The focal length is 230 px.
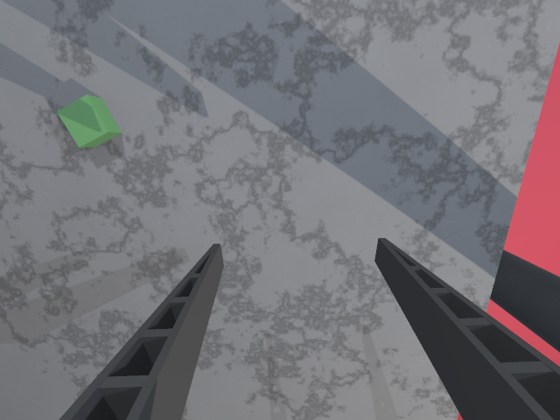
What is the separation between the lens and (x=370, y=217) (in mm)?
210

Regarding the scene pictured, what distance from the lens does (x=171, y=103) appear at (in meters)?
0.195

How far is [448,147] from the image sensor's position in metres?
0.192

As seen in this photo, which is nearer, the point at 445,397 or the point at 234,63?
the point at 234,63

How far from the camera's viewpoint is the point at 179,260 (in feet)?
0.761

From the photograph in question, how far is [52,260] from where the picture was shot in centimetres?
24.0

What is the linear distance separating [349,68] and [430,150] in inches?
3.67

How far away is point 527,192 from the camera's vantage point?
986mm

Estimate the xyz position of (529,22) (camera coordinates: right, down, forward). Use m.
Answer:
(0.179, -0.134, 0.168)

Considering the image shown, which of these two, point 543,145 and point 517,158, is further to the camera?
point 543,145

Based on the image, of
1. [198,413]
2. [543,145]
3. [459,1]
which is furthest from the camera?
[543,145]

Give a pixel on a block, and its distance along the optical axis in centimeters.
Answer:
[89, 122], 18.7 centimeters

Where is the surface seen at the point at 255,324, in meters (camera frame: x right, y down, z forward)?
(-0.025, 0.120, 0.246)

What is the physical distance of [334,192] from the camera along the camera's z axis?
0.206 metres

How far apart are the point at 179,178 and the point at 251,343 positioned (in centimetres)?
18.8

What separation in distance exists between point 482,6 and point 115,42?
275 mm

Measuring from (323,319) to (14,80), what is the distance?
1.149ft

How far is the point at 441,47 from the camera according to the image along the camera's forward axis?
0.174 m
